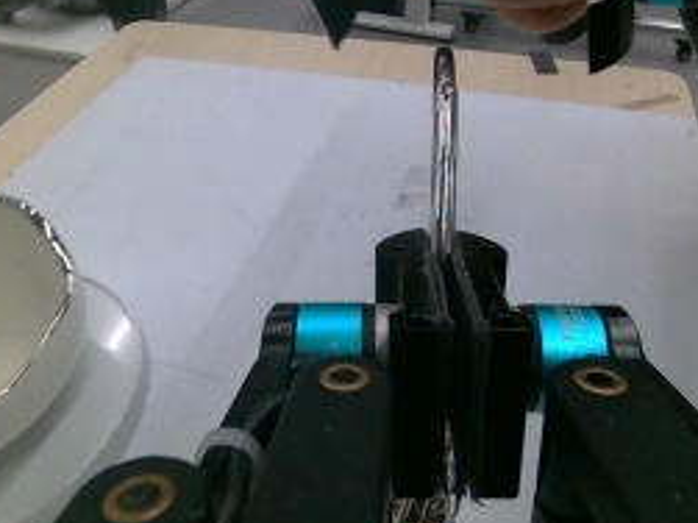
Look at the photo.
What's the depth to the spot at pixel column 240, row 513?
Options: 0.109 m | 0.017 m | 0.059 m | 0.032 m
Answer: 0.059 m
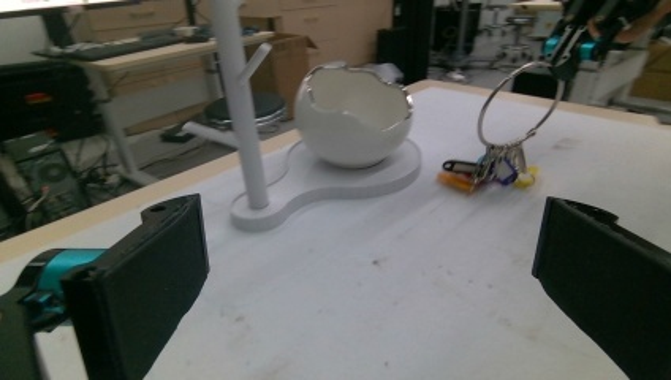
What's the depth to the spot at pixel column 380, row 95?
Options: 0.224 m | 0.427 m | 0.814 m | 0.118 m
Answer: 0.427 m
